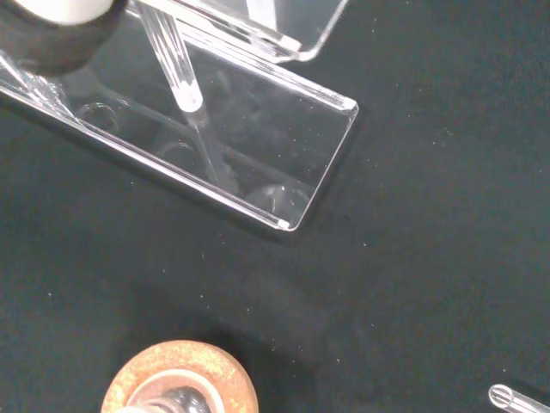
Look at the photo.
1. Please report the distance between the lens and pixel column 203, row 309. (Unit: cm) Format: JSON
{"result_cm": 30.6}
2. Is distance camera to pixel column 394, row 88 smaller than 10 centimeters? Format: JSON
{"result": false}
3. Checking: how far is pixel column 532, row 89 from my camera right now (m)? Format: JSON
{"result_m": 0.340}
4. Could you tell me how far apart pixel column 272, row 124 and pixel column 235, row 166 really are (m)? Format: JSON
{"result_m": 0.037}
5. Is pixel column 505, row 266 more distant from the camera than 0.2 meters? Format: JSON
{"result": true}
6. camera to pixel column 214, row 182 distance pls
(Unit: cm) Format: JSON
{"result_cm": 32.8}
